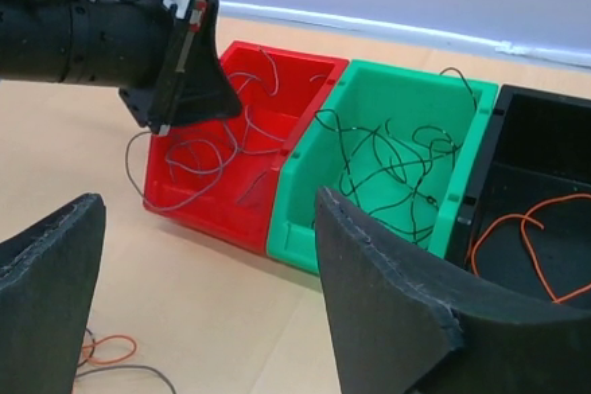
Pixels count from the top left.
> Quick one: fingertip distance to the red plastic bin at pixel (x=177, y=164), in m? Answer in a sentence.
Distance from the claw tips to the red plastic bin at pixel (x=177, y=164) is estimated at 0.320m.
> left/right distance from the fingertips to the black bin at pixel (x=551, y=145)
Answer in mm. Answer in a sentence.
The left-right offset of the black bin at pixel (x=551, y=145) with respect to the end effector is 258mm right.
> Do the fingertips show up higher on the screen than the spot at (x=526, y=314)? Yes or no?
Yes.
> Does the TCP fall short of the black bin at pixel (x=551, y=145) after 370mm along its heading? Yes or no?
No.
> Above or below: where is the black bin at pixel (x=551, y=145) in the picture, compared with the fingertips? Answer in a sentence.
The black bin at pixel (x=551, y=145) appears above the fingertips in the picture.
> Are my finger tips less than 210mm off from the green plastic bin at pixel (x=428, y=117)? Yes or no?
No.
